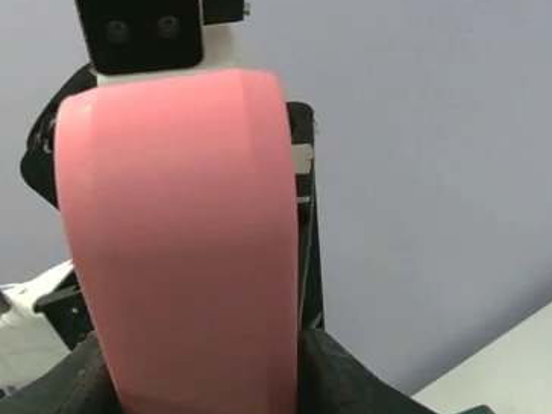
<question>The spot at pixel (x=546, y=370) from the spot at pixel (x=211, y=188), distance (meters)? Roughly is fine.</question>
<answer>0.64 m</answer>
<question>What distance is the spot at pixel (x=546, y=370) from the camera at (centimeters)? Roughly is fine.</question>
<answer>65 cm</answer>
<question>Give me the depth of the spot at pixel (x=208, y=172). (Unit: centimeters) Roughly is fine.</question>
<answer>9 cm</answer>
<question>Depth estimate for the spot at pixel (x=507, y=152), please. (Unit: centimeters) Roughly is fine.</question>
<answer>71 cm</answer>
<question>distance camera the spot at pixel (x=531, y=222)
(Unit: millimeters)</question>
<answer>730 mm</answer>
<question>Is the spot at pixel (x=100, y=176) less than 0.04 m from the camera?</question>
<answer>no</answer>
